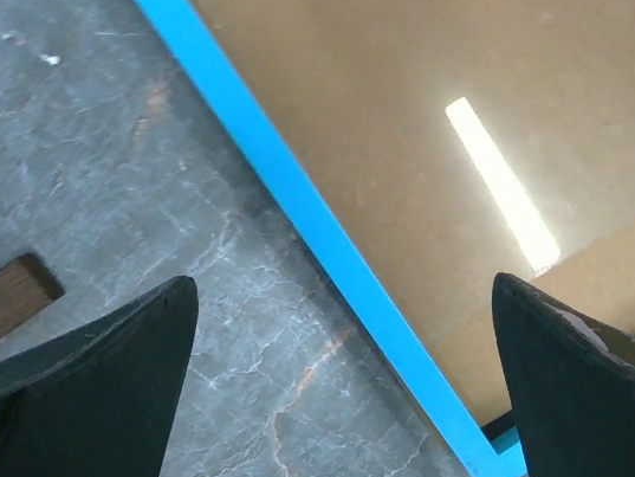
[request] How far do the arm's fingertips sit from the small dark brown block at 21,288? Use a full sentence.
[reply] From the end effector fingertips to the small dark brown block at 21,288 it is 21.1cm.
